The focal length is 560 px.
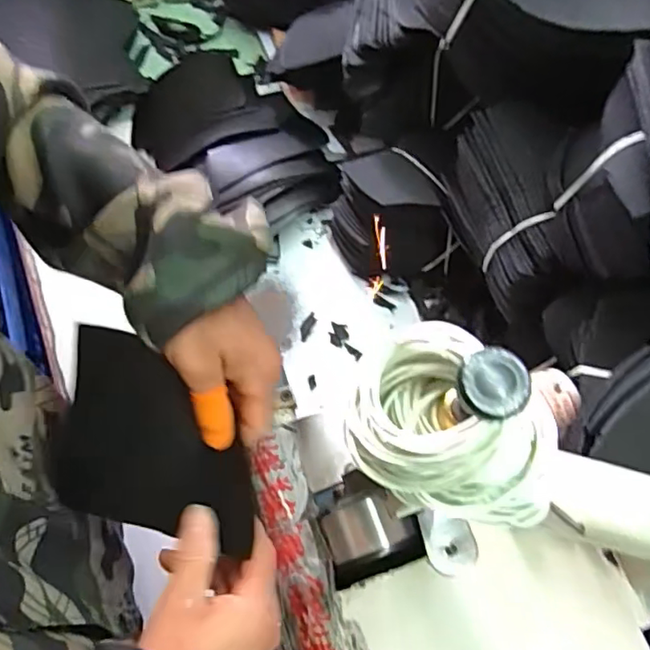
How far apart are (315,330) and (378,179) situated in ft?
0.515

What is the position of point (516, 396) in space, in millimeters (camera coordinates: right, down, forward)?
(58, 23, 167)

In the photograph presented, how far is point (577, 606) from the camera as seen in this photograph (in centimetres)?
33.8

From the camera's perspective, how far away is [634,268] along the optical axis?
0.372 meters

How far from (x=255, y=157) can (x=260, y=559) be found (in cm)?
43.7

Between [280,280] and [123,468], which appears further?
[280,280]

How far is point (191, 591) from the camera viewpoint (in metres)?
0.293

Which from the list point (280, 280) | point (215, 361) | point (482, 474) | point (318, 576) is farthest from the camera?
point (280, 280)

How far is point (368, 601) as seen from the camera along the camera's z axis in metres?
0.343

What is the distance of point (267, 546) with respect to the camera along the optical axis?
0.329 metres

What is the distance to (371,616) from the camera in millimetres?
340

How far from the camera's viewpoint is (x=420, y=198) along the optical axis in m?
0.534

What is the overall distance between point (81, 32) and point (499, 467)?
70.9 cm

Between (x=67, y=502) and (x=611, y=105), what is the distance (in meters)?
0.435

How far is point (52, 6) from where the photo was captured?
68.4cm

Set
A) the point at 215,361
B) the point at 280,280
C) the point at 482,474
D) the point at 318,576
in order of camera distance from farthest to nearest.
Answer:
the point at 280,280
the point at 318,576
the point at 215,361
the point at 482,474

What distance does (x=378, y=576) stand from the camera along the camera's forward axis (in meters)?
0.351

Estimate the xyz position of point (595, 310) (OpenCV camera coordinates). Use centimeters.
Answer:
(19.1, -0.8, 39.2)

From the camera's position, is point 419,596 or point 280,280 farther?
point 280,280

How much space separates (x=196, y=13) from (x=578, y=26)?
20.51 inches

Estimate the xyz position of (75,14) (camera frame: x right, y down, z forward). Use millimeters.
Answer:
(-279, -340, 687)
